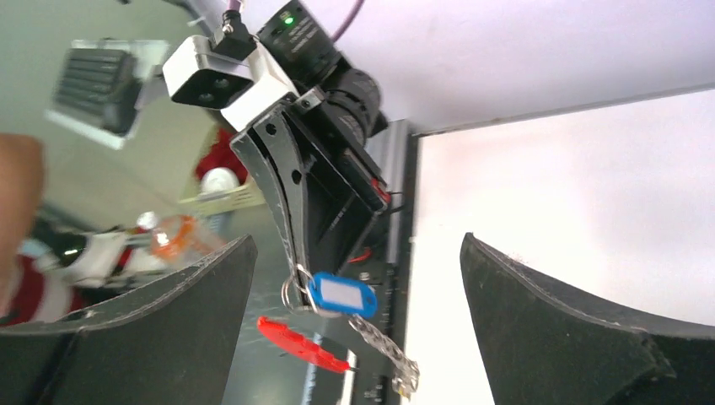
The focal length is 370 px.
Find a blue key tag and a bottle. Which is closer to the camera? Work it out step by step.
Blue key tag: at (343, 295), depth: about 21.4 cm
Bottle: at (185, 240), depth: about 71.4 cm
Comparison: 21.4 < 71.4
Closer to the camera: blue key tag
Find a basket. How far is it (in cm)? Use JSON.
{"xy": [209, 204], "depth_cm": 88.3}
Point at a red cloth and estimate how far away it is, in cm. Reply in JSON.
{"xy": [222, 158], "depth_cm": 94.3}
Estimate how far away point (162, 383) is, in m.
0.079
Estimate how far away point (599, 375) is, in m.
0.064
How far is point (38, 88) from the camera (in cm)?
109.8
